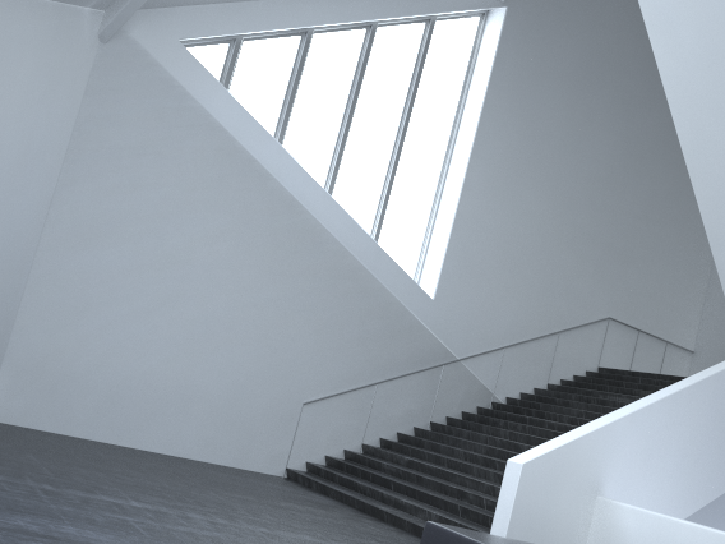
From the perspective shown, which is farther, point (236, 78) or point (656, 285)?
point (656, 285)

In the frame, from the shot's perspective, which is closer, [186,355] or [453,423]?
[186,355]

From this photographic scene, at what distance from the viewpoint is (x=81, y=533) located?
8531mm

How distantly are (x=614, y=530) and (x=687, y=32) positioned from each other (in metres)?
6.18

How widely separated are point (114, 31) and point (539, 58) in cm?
934

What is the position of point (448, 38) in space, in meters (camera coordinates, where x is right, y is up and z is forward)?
(1.66, 4.47, 21.62)

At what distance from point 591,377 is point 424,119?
6771 mm

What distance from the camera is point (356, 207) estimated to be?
67.2ft

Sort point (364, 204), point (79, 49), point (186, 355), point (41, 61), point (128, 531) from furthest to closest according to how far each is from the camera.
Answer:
point (364, 204) > point (186, 355) > point (79, 49) > point (41, 61) > point (128, 531)

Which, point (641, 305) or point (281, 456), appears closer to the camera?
point (281, 456)

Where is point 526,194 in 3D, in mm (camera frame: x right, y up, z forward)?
(3274, 1541, 22429)

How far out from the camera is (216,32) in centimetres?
1771

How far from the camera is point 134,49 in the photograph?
16.9m

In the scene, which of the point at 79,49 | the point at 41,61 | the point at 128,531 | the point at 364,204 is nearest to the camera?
the point at 128,531

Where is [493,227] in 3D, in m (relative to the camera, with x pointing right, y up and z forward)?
(2.55, 0.86, 21.90)

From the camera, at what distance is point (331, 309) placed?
1951 centimetres

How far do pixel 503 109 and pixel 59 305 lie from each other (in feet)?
31.6

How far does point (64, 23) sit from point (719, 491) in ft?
38.3

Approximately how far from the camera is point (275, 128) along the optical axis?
19214 mm

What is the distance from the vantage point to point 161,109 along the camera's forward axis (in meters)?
17.2

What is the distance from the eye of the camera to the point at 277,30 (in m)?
18.4

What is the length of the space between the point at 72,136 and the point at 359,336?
20.5 feet

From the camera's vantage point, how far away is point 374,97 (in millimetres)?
20568
